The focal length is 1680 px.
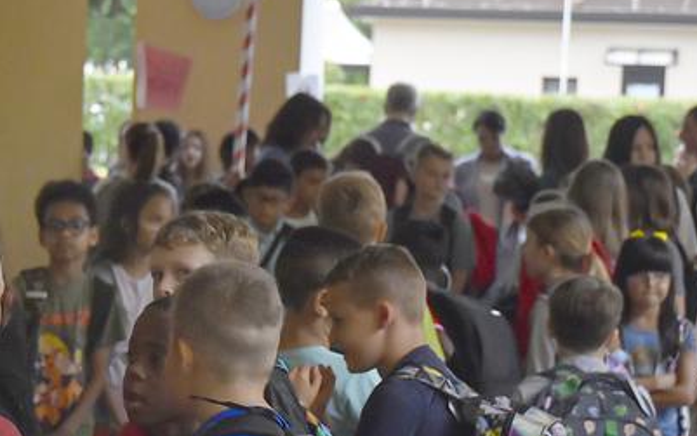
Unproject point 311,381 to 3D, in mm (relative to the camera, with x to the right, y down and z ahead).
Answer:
(-87, 389, 3985)

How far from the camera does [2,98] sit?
10.1 metres

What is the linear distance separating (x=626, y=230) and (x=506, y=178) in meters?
2.64

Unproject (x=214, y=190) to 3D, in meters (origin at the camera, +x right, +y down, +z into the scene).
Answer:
(-0.56, -0.12, 6.95)

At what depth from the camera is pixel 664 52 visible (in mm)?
47423

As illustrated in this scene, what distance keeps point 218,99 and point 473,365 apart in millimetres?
10866

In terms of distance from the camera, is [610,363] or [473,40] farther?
[473,40]

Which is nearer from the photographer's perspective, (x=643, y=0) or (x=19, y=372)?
(x=19, y=372)

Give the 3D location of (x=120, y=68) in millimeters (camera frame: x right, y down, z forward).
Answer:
(-6261, -4109, 46055)

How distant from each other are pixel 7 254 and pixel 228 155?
3059mm

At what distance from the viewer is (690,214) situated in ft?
29.8

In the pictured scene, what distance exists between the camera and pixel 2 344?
452cm

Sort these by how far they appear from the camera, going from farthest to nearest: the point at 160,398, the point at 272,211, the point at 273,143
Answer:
the point at 273,143 > the point at 272,211 > the point at 160,398

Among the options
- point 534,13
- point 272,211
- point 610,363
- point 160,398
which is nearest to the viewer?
point 160,398

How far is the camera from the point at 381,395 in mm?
3921

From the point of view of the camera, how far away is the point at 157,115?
16.3 m

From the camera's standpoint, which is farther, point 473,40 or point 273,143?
point 473,40

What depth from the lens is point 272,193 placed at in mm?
7295

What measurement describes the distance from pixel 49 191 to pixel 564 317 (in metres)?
2.25

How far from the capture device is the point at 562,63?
4511cm

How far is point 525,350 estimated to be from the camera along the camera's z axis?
23.2ft

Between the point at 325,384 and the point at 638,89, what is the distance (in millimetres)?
44550

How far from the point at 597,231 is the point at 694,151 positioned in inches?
135
